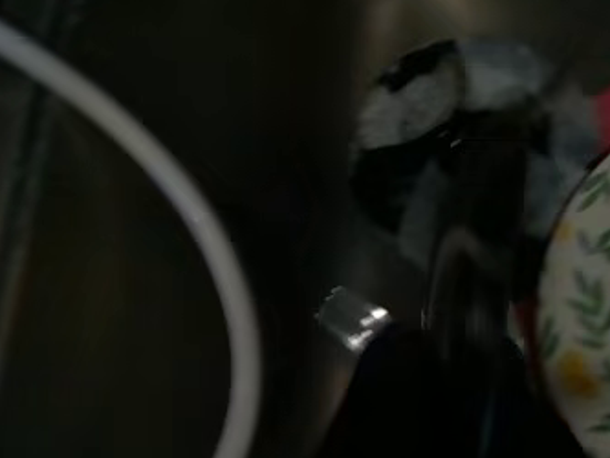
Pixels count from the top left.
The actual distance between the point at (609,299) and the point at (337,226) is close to 13.3 centimeters.
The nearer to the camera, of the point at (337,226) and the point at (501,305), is the point at (501,305).
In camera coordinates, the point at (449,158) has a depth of 29.8 centimeters.
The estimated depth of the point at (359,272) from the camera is 35.0 centimeters.
